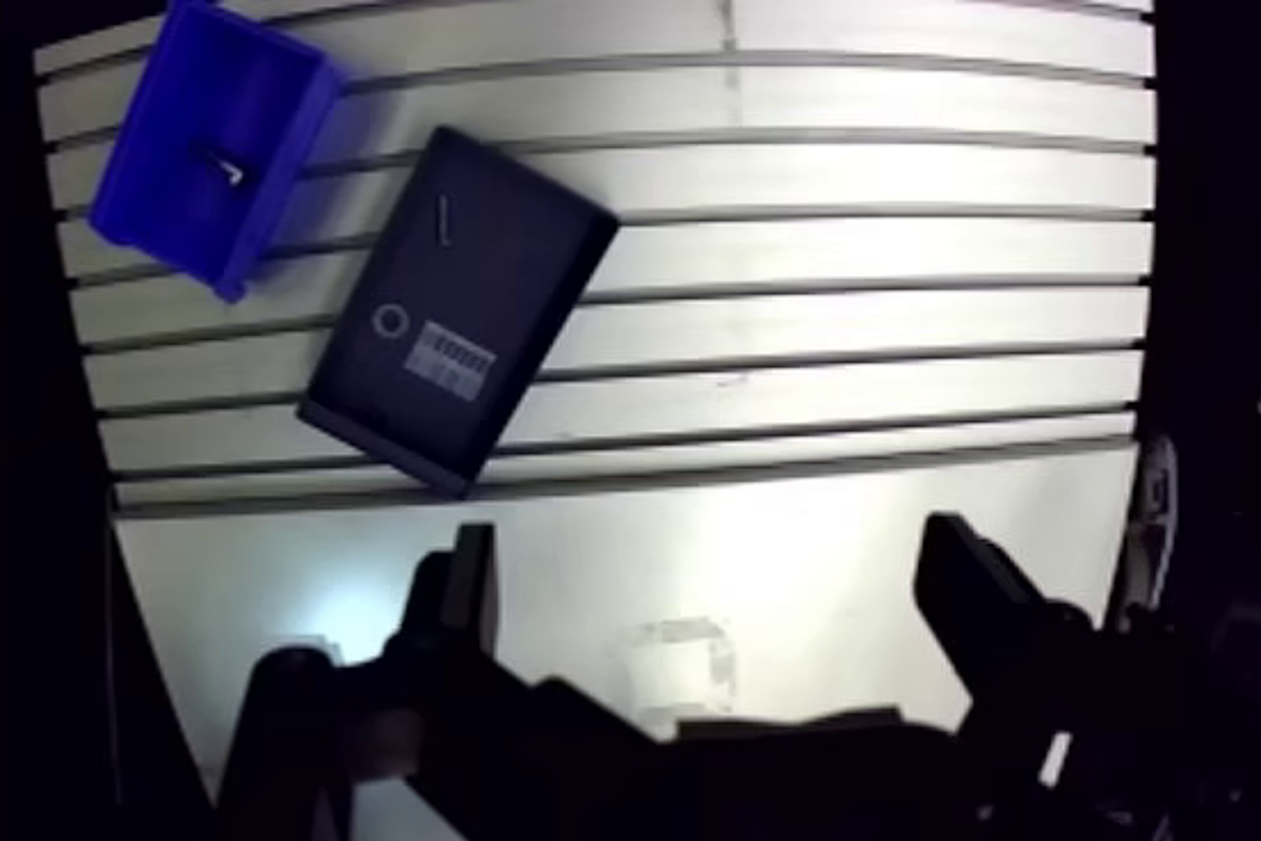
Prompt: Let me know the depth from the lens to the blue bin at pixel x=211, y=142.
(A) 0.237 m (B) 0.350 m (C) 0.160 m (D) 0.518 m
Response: D

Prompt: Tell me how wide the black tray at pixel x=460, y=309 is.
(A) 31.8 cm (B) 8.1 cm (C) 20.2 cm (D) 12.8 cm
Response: D

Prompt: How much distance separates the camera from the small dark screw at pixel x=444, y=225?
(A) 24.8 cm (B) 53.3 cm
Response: B

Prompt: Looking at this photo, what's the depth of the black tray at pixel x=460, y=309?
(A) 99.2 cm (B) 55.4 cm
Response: B

